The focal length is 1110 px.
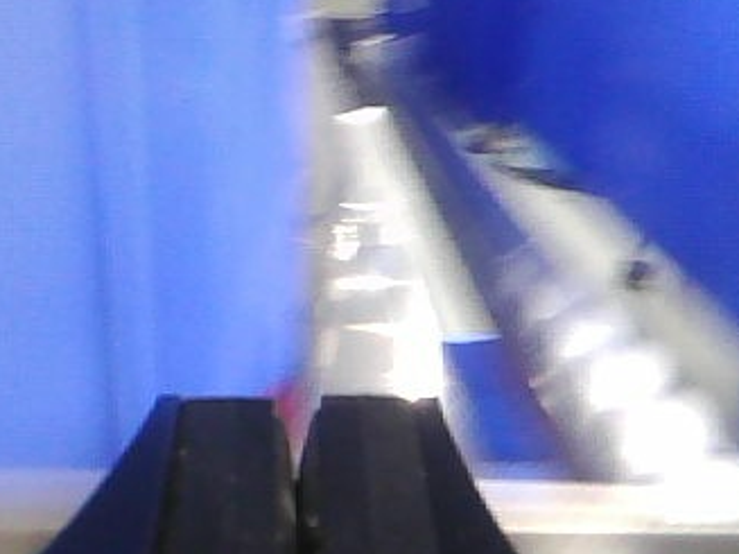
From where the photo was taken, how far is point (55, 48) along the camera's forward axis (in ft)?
0.694

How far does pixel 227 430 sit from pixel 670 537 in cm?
17.0

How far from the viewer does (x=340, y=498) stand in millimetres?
94

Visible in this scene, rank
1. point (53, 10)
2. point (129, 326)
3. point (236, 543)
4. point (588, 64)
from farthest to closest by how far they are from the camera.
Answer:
point (588, 64)
point (129, 326)
point (53, 10)
point (236, 543)

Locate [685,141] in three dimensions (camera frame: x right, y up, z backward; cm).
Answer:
(11.2, 4.9, -40.2)

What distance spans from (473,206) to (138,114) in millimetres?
306

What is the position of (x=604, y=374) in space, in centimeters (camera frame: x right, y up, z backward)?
(6.9, -2.8, -34.4)

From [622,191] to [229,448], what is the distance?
39.6 cm

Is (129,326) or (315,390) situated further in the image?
(315,390)

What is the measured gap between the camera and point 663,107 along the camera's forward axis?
0.419 metres

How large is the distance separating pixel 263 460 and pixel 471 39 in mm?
625

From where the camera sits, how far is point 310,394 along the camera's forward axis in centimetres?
33.7

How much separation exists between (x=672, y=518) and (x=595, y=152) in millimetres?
276

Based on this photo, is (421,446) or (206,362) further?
(206,362)

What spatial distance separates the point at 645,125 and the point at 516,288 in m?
0.086

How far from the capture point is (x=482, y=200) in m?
0.521

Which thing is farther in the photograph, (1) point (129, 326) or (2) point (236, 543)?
(1) point (129, 326)

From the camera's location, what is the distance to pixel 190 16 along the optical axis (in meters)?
0.213

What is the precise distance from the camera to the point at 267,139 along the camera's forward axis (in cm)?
23.8

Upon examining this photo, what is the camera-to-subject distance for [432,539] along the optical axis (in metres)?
0.090

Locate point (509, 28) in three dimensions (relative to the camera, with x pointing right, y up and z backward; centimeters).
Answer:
(7.9, 13.9, -61.8)

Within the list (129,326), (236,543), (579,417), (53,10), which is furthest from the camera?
(579,417)

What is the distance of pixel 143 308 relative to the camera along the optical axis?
0.242m
